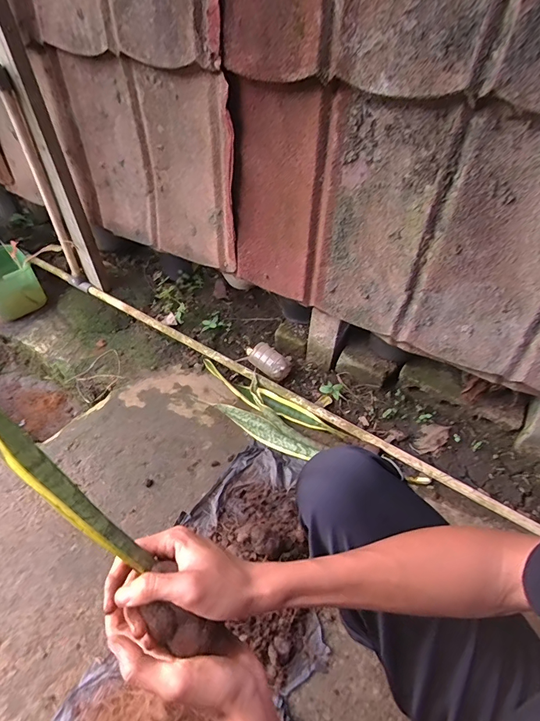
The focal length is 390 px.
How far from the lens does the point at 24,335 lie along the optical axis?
116.6cm

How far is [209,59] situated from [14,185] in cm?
89.7

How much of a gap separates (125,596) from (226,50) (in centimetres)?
73.9

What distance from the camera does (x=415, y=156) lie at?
0.573 m

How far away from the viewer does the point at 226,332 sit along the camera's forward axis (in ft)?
3.757

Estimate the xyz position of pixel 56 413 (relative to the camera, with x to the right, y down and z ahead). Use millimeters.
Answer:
(-634, 157, 1151)

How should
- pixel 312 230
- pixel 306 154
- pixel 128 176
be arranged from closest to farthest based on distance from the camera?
1. pixel 306 154
2. pixel 312 230
3. pixel 128 176

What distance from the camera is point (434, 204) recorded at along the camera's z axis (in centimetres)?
58.3

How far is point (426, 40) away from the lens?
48.4 cm

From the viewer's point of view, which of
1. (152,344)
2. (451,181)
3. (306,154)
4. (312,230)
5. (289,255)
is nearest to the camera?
(451,181)

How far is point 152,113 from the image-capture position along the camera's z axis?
78.9 cm

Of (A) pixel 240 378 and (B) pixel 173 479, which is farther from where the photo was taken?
(A) pixel 240 378

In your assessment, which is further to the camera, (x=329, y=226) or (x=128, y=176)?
(x=128, y=176)

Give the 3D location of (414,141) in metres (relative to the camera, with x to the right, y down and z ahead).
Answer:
(0.210, -0.318, 0.563)

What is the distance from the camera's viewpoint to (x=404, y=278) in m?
0.684

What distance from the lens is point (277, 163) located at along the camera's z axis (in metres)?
0.700

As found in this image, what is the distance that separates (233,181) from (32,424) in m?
0.894

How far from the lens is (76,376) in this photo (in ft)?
3.496

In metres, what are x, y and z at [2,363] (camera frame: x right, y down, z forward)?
(-0.859, 0.008, 1.243)

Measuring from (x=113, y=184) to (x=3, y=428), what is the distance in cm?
88.3

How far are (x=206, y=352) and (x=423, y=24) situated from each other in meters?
0.779

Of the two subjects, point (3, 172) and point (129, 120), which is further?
point (3, 172)

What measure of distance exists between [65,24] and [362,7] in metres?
0.593
